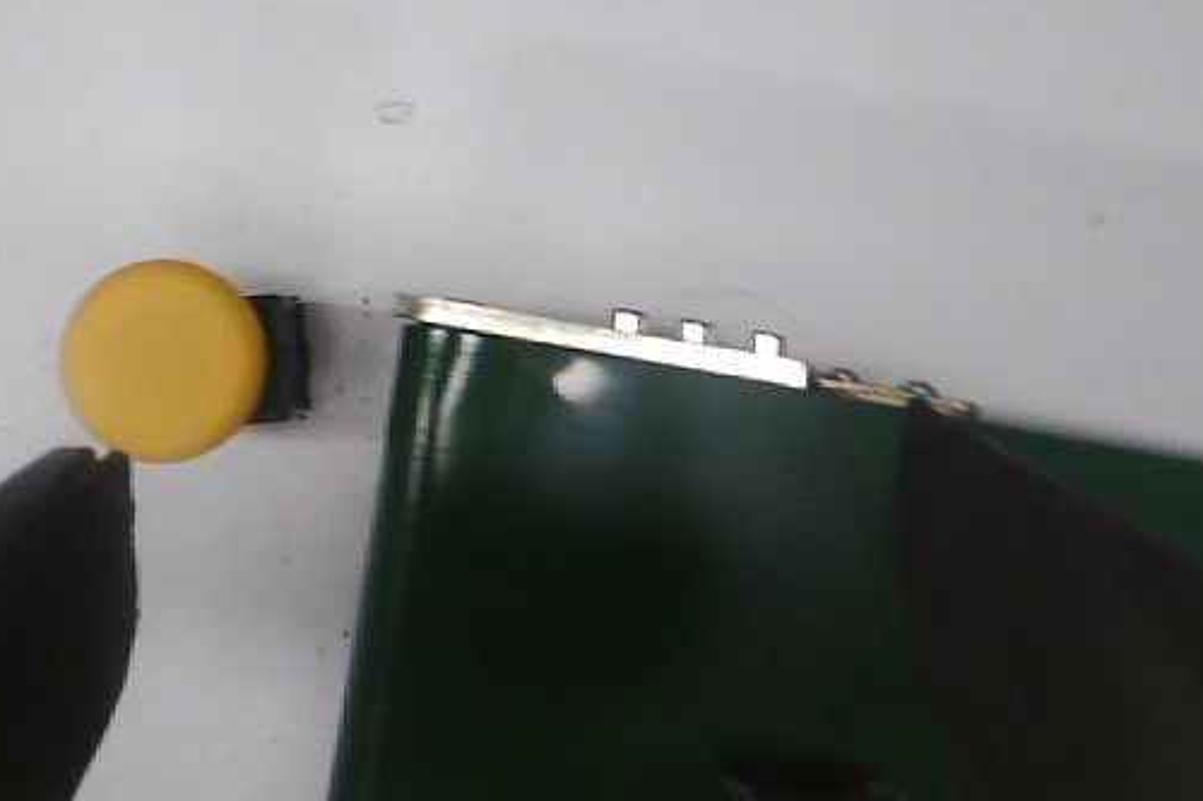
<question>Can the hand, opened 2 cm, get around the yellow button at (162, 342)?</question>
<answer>Nope</answer>
